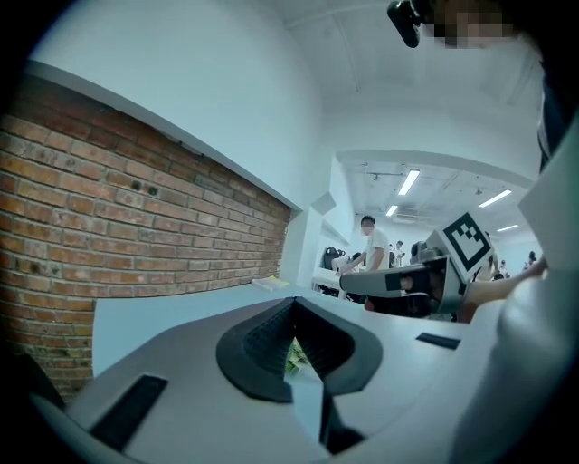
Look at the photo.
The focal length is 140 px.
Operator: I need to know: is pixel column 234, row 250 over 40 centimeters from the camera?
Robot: yep
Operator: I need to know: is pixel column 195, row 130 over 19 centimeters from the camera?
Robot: yep
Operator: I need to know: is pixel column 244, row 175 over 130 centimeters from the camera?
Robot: nope
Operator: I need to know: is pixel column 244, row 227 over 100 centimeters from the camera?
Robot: nope
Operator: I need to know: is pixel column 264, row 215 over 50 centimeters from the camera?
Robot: yep
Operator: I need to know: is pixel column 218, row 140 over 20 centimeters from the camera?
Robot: yep
